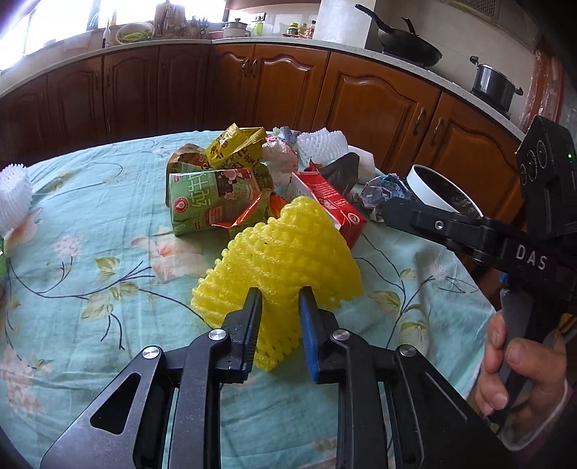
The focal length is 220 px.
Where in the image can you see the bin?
[432, 188]

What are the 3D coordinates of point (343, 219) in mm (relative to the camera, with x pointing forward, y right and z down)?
(170, 52, -14)

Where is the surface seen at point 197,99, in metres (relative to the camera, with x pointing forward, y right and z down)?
(1.253, -0.552, -0.946)

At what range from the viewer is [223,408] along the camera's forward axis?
0.10 metres

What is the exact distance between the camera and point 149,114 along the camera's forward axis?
1077 mm

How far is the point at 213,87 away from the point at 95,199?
137.5 cm

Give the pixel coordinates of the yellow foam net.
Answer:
[288, 259]

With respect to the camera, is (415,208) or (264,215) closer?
(415,208)

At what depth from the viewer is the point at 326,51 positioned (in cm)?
65.0

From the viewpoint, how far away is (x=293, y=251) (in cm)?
11.3

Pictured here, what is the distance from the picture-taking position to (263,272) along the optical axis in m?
0.12

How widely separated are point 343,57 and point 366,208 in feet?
2.49

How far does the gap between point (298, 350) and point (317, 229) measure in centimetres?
8.1

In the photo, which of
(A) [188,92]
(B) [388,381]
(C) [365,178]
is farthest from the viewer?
(A) [188,92]

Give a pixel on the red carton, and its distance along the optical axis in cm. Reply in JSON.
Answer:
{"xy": [330, 202], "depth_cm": 18.9}

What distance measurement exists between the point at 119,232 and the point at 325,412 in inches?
8.87

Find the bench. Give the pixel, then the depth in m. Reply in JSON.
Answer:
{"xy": [90, 253], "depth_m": 0.151}

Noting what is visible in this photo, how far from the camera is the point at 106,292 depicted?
131 millimetres

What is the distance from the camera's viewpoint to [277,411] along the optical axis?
10.1cm

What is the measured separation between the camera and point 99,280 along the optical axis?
136 mm
